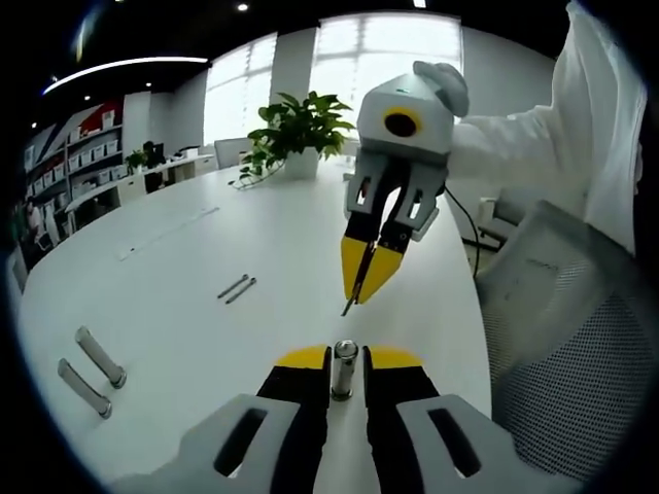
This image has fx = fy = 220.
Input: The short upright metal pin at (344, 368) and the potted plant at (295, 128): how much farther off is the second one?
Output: approximately 57.6 cm
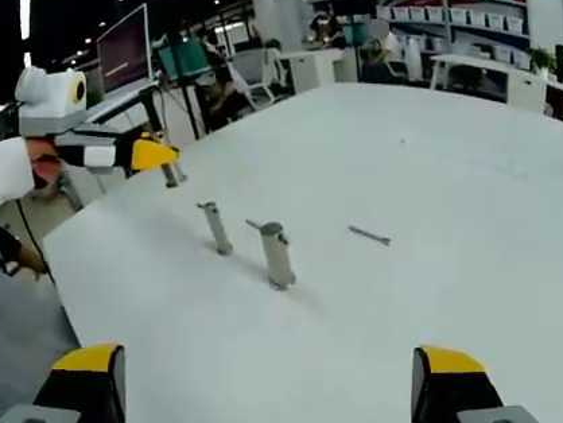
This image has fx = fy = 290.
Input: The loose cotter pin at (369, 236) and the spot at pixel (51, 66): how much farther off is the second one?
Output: approximately 305.4 cm
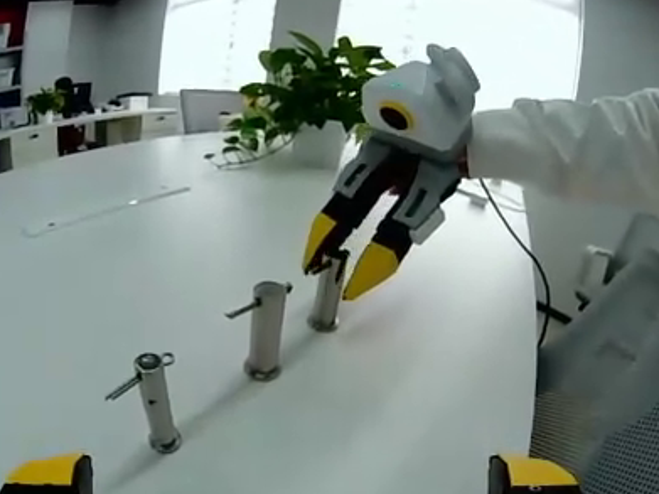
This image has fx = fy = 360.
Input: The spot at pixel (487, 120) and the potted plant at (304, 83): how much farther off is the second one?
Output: approximately 55.1 cm
